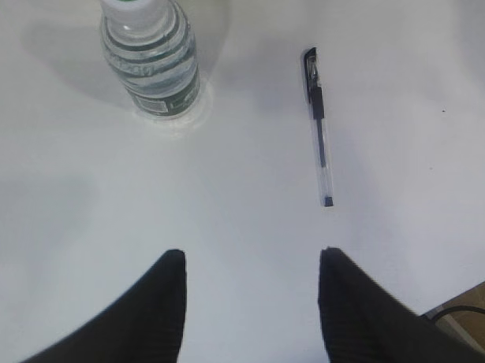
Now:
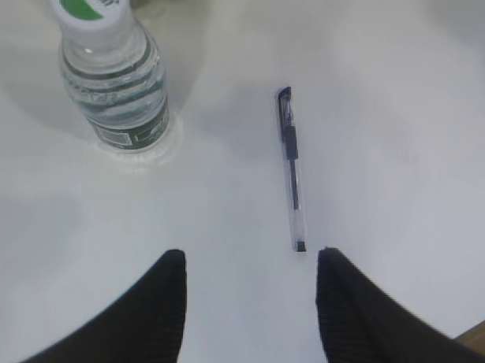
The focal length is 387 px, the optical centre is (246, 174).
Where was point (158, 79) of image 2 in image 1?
[189, 48]
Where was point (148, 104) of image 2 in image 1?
[181, 73]
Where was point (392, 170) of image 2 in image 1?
[419, 126]
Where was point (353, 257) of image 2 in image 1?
[379, 211]
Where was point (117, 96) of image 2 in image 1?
[153, 66]
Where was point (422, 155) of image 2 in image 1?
[450, 109]
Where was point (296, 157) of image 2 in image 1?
[323, 116]
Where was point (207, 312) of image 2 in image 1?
[242, 262]
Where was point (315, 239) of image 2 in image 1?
[343, 195]
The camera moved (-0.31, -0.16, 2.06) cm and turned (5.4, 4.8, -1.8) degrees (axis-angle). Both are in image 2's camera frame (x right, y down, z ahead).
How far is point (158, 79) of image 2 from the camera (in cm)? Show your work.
Match in image 1: (189, 48)
Lens distortion: small
With the camera's turn undone = (189, 48) rotated by (-5.4, -4.8, 1.8) degrees = (161, 83)
Parallax in y = 83 - 79 = 4 px, too small to triangulate
Depth: about 22.9 cm
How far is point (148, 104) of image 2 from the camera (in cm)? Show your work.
Match in image 1: (181, 73)
Lens distortion: small
With the camera's turn undone = (181, 73) rotated by (-5.4, -4.8, 1.8) degrees = (151, 107)
Parallax in x = 151 - 148 = 3 px, too small to triangulate
Depth: about 23.5 cm
